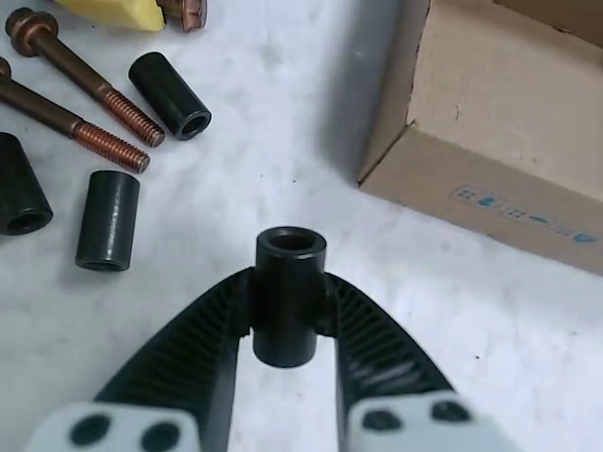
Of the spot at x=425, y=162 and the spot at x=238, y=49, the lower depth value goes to the spot at x=425, y=162.
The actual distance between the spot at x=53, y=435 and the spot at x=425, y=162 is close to 120 millimetres.
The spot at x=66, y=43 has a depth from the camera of 180 millimetres.
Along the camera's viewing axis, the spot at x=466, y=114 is 189 millimetres out.
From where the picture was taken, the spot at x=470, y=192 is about 146 millimetres away.
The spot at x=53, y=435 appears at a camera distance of 71 millimetres.
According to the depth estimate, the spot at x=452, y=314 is 156 millimetres from the camera.
